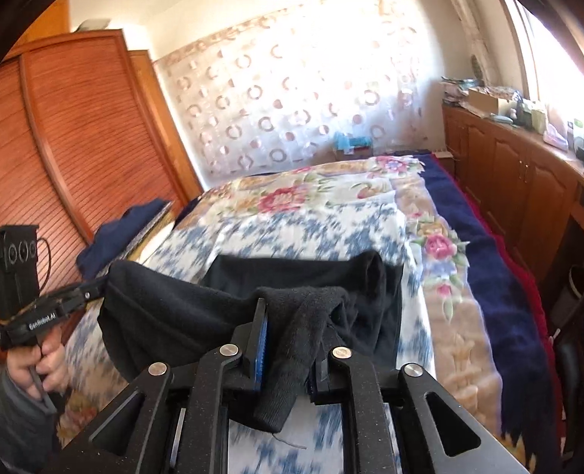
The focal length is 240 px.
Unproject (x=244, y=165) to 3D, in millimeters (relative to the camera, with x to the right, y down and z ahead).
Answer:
(-466, -712, 2214)

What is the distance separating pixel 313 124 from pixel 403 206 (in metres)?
1.361

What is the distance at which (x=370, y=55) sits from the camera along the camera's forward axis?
1.397 m

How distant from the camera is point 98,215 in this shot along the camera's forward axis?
795 mm

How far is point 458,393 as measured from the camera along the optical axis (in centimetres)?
29.7

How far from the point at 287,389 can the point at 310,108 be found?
2.088 m

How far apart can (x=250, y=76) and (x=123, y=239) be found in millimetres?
1864

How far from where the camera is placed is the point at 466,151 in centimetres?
133.8

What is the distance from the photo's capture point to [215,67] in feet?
5.361

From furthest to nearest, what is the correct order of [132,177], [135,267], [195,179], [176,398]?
[195,179], [132,177], [135,267], [176,398]

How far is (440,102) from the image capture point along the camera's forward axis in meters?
1.497

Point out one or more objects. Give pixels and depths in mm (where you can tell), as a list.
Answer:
- flowered quilt [311,199]: 1127 mm
- dark blue folded cloth [119,232]: 442 mm
- wooden wardrobe [63,145]

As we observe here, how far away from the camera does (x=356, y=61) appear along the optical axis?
1457mm

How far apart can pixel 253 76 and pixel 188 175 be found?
1.202 metres

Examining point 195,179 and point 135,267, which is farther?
point 195,179

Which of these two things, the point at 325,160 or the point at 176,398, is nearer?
the point at 176,398

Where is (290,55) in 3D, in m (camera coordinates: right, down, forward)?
(0.004, -1.510, 1.527)

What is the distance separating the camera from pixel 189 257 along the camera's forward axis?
0.456 metres
